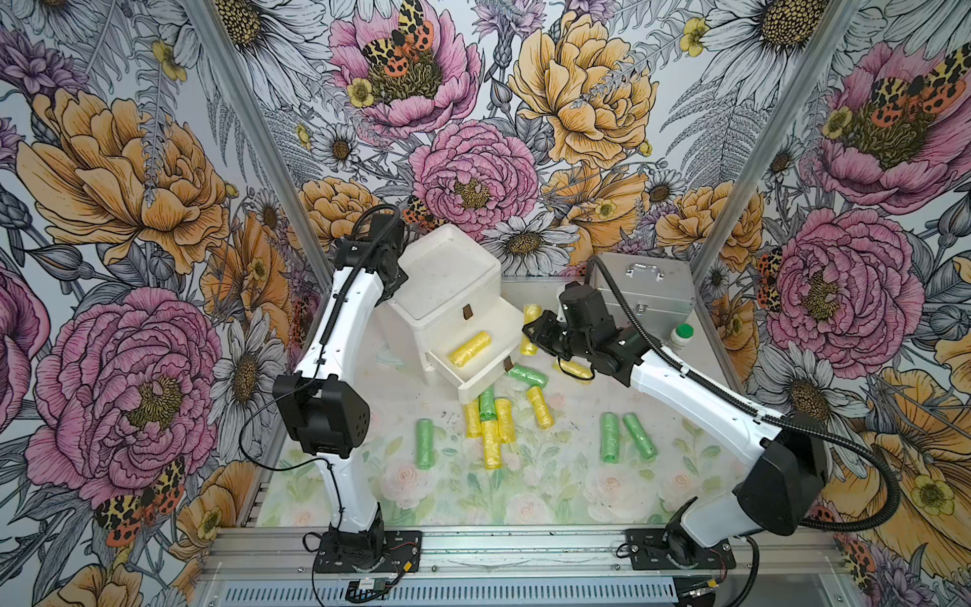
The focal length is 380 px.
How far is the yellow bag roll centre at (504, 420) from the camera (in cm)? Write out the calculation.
Real span ≈ 10.7 cm
Opposite edges: (504, 397), (504, 442)
Span in pixels = 442 - 397 = 45 px
Depth = focal length * real span / span in pixels = 380 * 10.7 / 45 = 90.4 cm
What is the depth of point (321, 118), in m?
0.892
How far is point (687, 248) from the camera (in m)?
1.199
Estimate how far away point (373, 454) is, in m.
0.881
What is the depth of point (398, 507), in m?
0.807
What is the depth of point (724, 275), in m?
1.126
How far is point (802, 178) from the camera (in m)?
0.841
